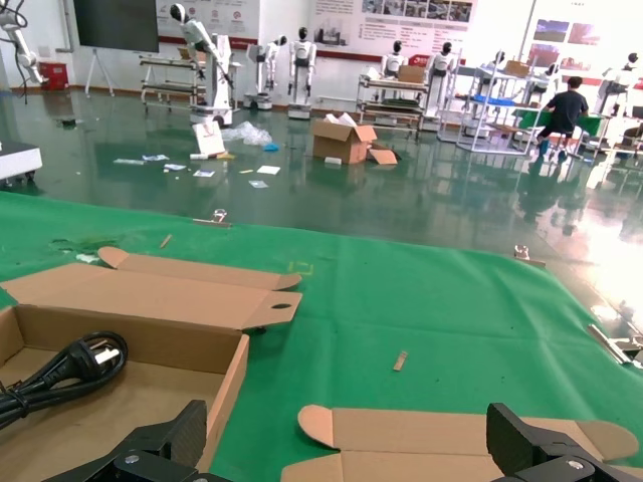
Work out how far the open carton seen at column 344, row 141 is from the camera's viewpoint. approximately 4176 mm
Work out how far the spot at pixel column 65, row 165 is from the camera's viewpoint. approximately 3390 mm
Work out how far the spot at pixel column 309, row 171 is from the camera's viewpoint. approximately 3911 mm
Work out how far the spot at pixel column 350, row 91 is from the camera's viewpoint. approximately 6196 mm
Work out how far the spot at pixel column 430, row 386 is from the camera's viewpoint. approximately 413 mm
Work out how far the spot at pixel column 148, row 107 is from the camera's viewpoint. approximately 5807 mm
